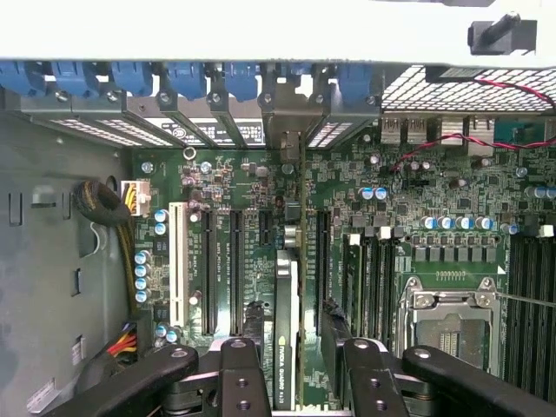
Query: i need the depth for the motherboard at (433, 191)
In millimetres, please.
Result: The estimated depth of the motherboard at (433, 191) from the camera is 247 millimetres.
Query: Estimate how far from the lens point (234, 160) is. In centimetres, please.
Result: Seen from the camera, point (234, 160) lies at a depth of 24.4 centimetres.
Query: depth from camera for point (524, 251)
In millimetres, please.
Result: The z-distance from the camera to point (524, 251) is 248 millimetres.
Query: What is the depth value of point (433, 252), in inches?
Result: In camera coordinates, point (433, 252) has a depth of 9.6 inches.
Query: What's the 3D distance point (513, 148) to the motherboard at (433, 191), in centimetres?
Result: The vector from point (513, 148) to the motherboard at (433, 191) has a length of 6.4 centimetres.
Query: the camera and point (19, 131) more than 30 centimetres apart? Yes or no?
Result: No.
